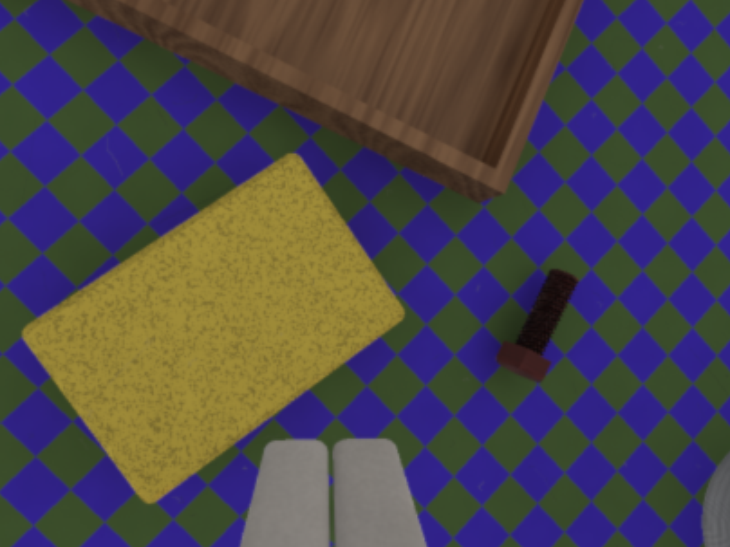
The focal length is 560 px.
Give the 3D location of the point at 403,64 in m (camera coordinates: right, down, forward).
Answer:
(0.012, -0.069, 0.187)

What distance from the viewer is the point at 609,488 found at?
204 mm

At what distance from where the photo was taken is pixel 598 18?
0.211 meters

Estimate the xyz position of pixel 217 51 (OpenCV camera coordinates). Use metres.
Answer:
(-0.043, -0.064, 0.158)

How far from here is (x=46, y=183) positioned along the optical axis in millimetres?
159

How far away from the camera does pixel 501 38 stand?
0.646 ft

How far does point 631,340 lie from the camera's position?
0.208m

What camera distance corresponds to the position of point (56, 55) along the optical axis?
0.531 feet

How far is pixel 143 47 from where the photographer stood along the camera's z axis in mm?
169

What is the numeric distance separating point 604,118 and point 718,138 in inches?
1.83

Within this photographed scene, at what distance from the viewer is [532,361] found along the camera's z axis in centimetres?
18.1
